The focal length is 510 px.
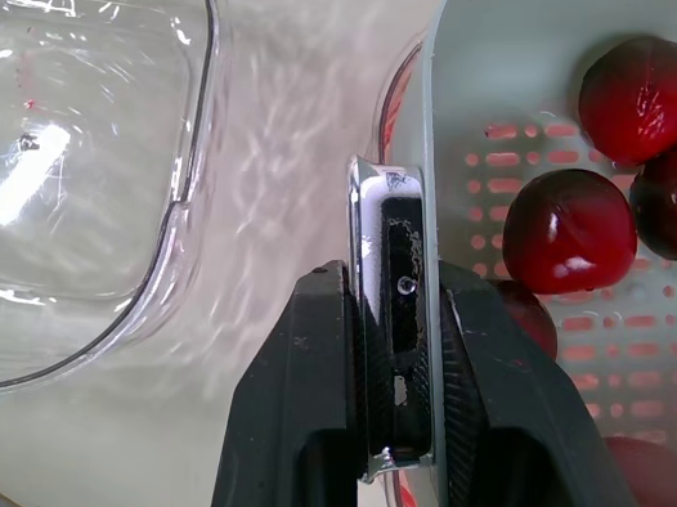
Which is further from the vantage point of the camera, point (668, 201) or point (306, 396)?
point (668, 201)

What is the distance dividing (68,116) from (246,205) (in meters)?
0.073

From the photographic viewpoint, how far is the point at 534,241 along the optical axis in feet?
0.416

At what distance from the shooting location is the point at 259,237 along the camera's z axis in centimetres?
18.7

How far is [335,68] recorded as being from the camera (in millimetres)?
194

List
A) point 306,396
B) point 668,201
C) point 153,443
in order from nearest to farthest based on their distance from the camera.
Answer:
1. point 306,396
2. point 668,201
3. point 153,443

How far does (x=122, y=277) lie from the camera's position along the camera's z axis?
7.20 inches

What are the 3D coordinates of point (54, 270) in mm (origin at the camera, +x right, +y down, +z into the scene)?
(-101, 6, 180)

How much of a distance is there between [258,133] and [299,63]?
0.103 ft

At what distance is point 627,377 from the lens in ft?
0.486

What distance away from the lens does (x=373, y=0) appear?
0.199 metres

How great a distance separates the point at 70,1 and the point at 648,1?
19.2 cm

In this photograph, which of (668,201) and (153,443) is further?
(153,443)

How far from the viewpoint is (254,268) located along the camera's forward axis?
0.186m

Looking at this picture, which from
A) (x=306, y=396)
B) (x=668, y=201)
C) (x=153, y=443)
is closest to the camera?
(x=306, y=396)

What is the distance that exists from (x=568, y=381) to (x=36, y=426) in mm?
178

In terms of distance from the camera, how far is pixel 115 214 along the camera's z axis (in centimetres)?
18.4

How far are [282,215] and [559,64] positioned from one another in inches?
4.06

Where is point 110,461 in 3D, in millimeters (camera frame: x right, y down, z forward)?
(-79, 71, 177)

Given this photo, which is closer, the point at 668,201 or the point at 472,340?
the point at 472,340

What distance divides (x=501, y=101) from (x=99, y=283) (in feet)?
0.482

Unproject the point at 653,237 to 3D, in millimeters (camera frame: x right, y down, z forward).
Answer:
(86, -4, 139)

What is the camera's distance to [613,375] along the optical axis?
14.8 cm
